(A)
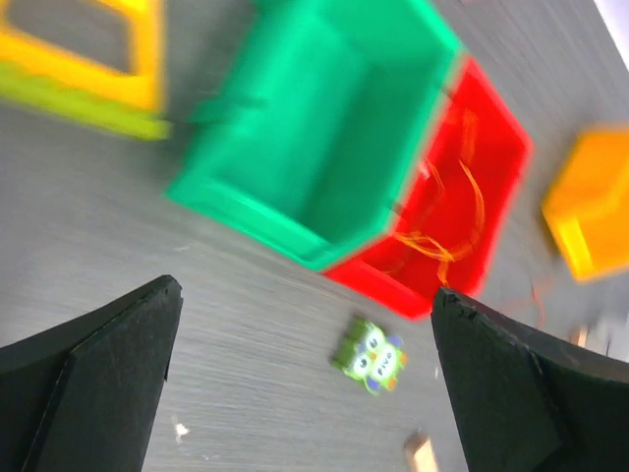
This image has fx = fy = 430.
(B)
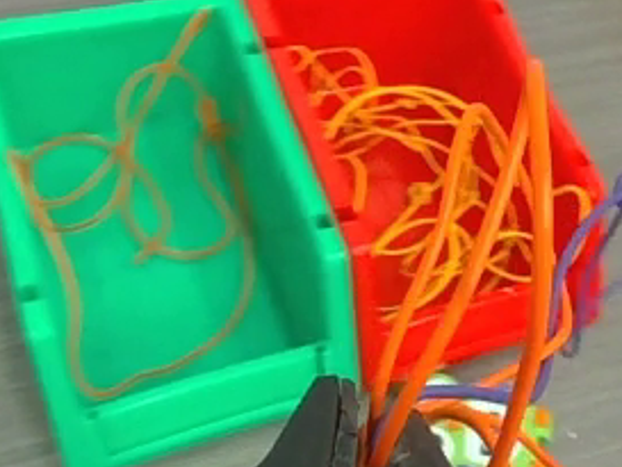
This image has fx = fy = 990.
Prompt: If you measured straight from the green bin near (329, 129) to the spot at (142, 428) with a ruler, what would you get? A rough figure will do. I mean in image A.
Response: approx. 10 inches

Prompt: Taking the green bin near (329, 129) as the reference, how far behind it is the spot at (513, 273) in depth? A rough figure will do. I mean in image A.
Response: approx. 8 inches

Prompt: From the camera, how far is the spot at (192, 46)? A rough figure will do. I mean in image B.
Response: approx. 18 inches

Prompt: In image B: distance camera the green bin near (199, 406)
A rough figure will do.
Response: approx. 15 inches

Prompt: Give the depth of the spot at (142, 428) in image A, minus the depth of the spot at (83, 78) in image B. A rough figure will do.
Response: -13 inches

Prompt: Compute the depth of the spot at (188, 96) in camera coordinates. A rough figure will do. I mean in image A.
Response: approx. 10 inches

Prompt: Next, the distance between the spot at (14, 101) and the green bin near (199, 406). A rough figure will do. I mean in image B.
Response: approx. 6 inches

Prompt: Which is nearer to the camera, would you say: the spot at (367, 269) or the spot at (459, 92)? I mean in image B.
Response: the spot at (367, 269)

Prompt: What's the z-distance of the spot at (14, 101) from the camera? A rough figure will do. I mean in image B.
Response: approx. 17 inches

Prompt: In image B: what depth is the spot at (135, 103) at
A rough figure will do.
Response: approx. 18 inches

